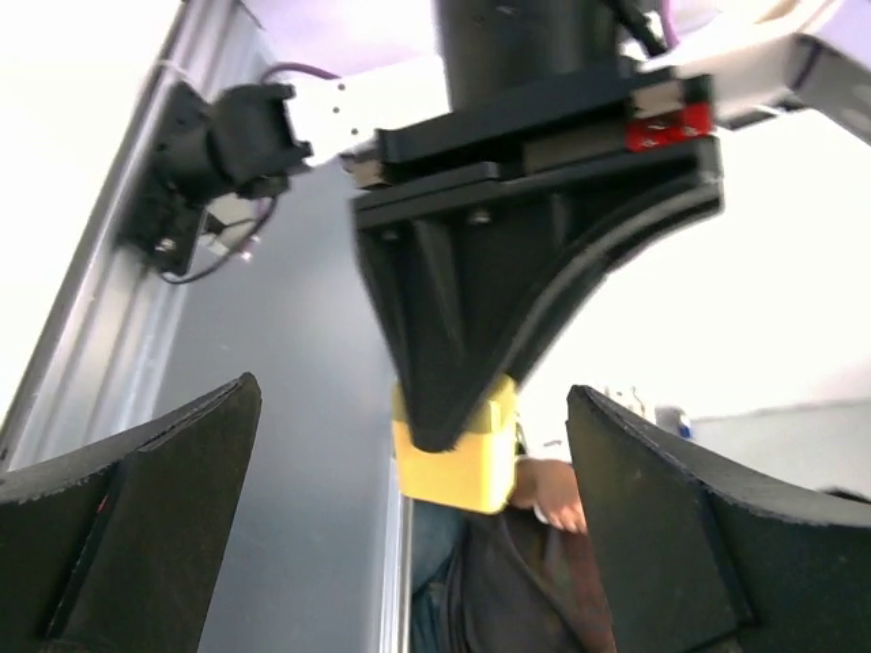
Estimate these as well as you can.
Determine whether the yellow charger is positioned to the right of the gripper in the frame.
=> yes
